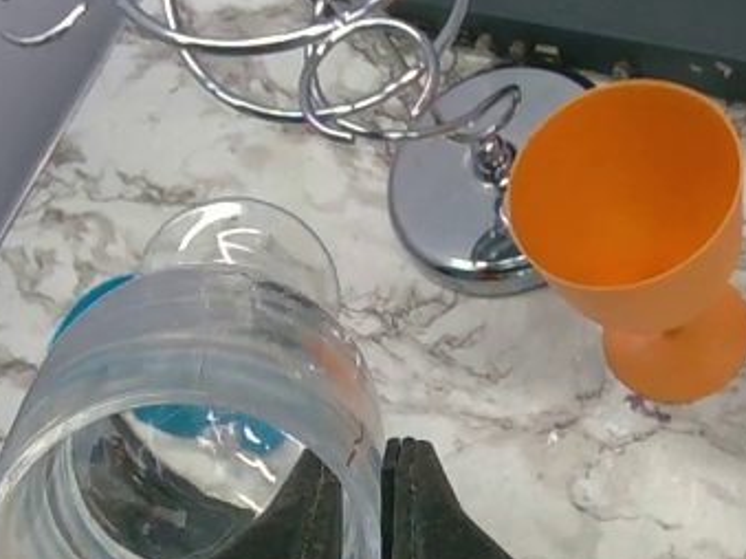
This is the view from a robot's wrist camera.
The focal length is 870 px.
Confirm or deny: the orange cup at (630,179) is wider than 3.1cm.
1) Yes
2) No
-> 1
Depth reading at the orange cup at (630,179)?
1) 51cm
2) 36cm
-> 2
